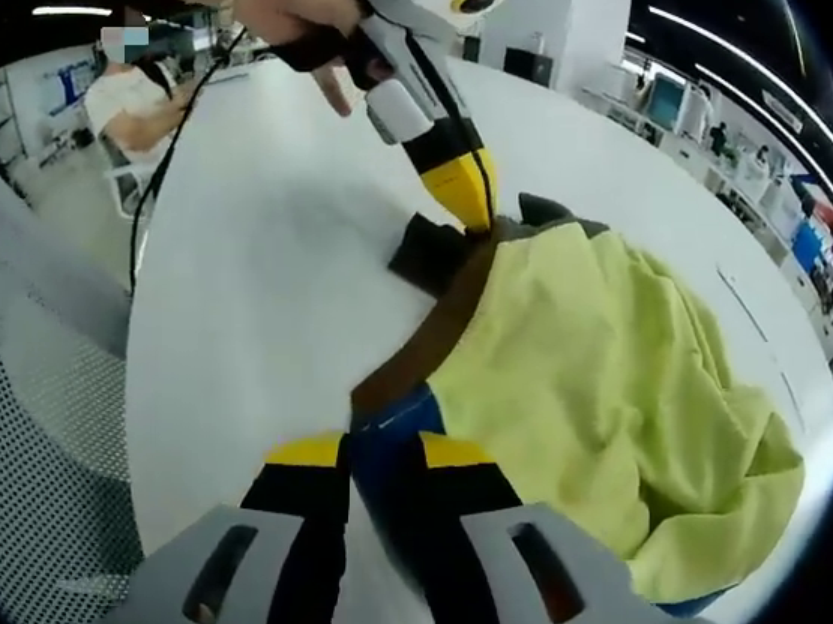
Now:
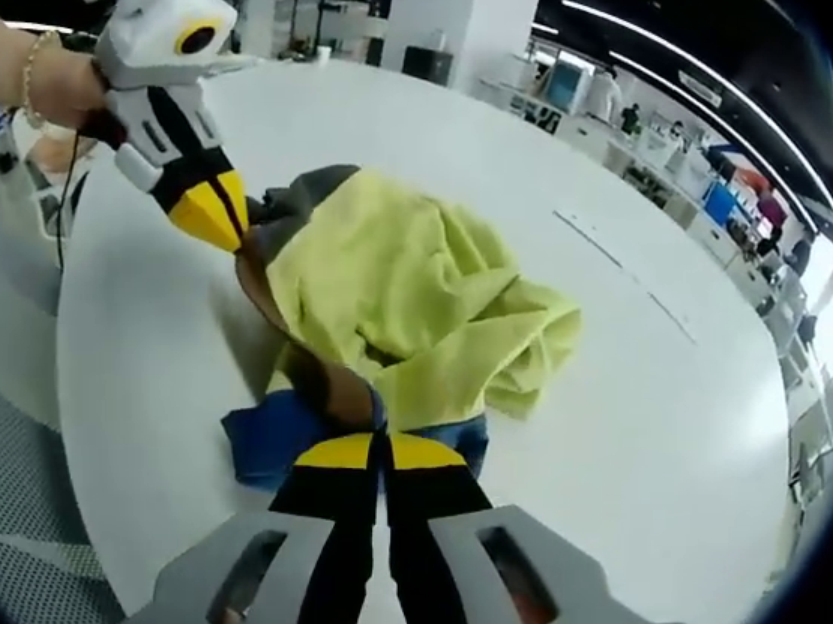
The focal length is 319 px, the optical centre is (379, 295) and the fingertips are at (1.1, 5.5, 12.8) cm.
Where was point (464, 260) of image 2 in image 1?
[706, 362]
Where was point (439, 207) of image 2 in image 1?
[677, 288]
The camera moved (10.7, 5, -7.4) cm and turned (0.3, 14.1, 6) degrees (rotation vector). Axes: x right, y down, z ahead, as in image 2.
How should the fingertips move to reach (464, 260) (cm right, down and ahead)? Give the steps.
Same point in image 1: (706, 362)
Lens distortion: too large to triangulate
Estimated depth ≈ 24.7 cm
Right of the camera ≈ 6.8 cm
Down from the camera ≈ -2.8 cm
From the fingertips = (right, down, depth) − fingertips = (6.8, -2.8, 24.7) − (1.1, 5.5, 12.8) = (5.7, -8.3, 11.9) cm
Would closing now pinch that exact spot? no
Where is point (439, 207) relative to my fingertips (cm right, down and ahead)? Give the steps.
Same point in image 1: (677, 288)
Lens distortion: too large to triangulate
Estimated depth ≈ 27.8 cm
Right of the camera ≈ 5.4 cm
Down from the camera ≈ -8.0 cm
From the fingertips = (right, down, depth) − fingertips = (5.4, -8.0, 27.8) − (1.1, 5.5, 12.8) = (4.3, -13.5, 15.0) cm
Would closing now pinch that exact spot? no
